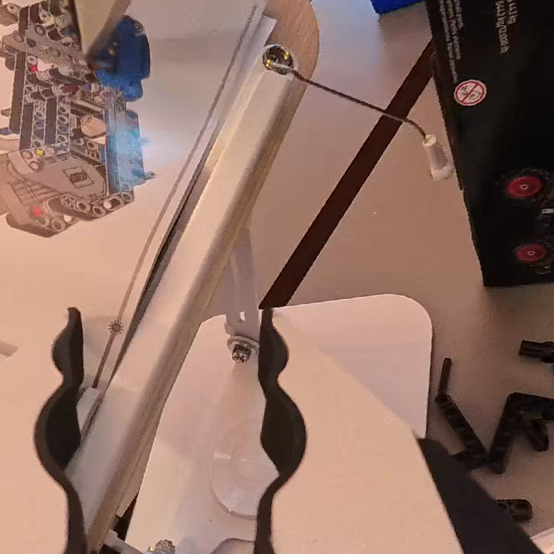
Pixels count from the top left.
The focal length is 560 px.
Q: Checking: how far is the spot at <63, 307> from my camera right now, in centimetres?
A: 14.7 cm
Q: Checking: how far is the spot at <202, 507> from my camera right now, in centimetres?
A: 30.2 cm
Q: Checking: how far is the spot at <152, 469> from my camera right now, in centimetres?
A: 33.5 cm
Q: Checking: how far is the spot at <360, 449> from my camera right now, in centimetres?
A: 9.0 cm
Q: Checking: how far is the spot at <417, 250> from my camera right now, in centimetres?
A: 37.2 cm
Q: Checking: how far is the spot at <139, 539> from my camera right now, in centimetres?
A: 30.5 cm
